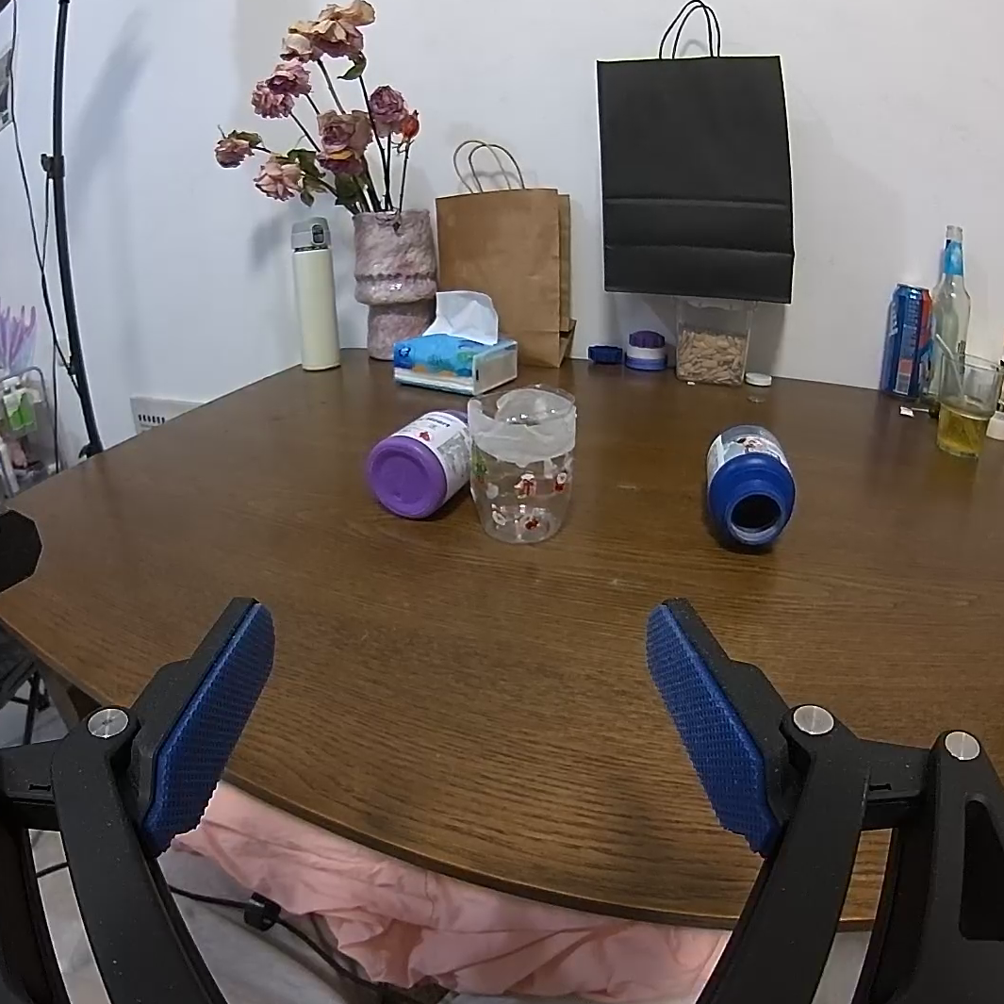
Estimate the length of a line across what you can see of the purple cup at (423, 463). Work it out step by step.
True size ≈ 6.2 cm
Edge pixels: (400, 428), (448, 502)
Apparent size = sqrt((448 - 400)^2 + (502 - 428)^2) = 88 px
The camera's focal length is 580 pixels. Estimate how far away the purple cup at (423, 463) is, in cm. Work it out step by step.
Distance = focal length * true size / apparent size = 580 * 6.2 / 88 = 40.9 cm
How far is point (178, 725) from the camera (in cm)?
7.2
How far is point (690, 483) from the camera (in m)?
0.461
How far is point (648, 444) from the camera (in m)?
0.548
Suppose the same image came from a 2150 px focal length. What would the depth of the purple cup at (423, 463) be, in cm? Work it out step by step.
Distance = focal length * true size / apparent size = 2150 * 6.2 / 88 = 151.5 cm
